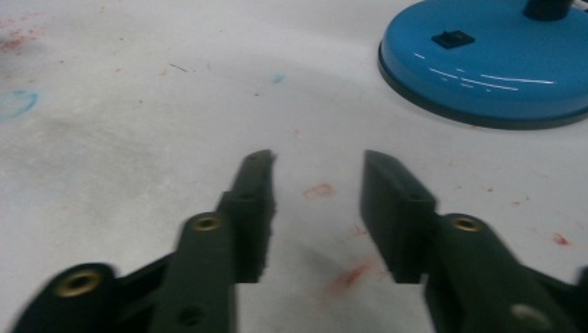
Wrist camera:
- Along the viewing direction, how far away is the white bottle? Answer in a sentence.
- This image doesn't seem to have a white bottle in it.
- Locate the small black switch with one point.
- (454, 39)
